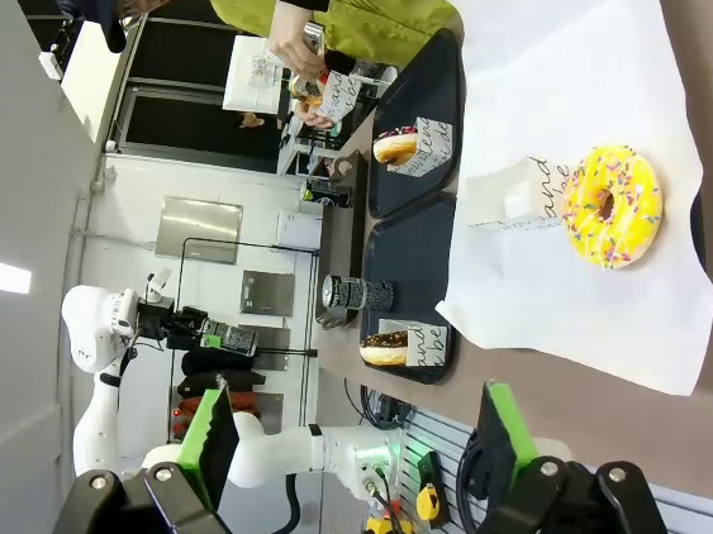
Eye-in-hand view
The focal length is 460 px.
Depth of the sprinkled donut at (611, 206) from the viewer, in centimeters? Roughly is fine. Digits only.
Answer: 31
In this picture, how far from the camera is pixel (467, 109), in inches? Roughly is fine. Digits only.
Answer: 20
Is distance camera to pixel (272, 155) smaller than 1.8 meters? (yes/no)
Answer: No
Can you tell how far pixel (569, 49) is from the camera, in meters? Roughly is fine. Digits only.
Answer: 0.37
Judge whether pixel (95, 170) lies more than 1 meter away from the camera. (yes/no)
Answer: Yes
